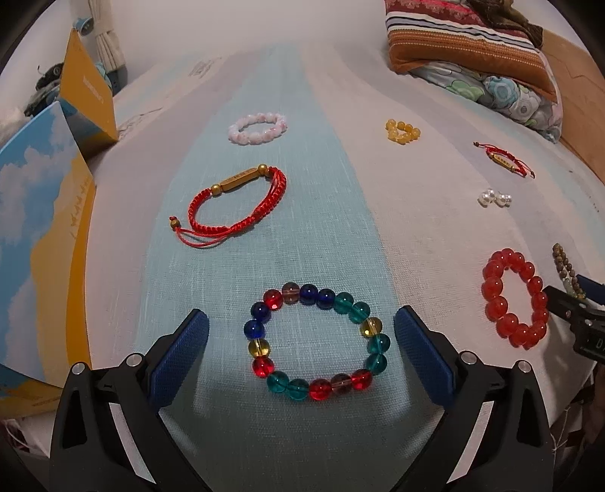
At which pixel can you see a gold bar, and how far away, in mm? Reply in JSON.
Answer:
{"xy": [242, 180], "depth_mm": 156}

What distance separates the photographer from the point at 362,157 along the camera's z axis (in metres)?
0.18

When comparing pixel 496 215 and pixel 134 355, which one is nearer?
pixel 134 355

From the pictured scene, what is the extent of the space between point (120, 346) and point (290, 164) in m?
0.17

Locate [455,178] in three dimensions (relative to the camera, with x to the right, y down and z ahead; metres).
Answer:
(0.141, -0.064, 0.170)

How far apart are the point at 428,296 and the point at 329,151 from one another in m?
0.14

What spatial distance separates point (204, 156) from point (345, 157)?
0.415 feet

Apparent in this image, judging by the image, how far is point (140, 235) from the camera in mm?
135

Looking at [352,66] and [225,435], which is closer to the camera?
[225,435]

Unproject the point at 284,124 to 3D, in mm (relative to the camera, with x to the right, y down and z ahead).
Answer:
(-17, -130, 218)

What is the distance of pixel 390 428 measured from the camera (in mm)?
73

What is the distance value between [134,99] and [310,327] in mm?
901

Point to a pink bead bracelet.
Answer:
[242,136]

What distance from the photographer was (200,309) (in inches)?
4.23

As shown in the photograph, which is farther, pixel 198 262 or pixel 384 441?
pixel 198 262

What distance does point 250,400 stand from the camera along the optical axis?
3.28 inches

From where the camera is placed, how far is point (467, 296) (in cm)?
10.6

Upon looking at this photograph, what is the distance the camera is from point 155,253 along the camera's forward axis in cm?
12.7

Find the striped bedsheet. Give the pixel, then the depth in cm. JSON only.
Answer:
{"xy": [303, 235], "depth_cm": 13.3}

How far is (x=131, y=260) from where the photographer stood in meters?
0.12
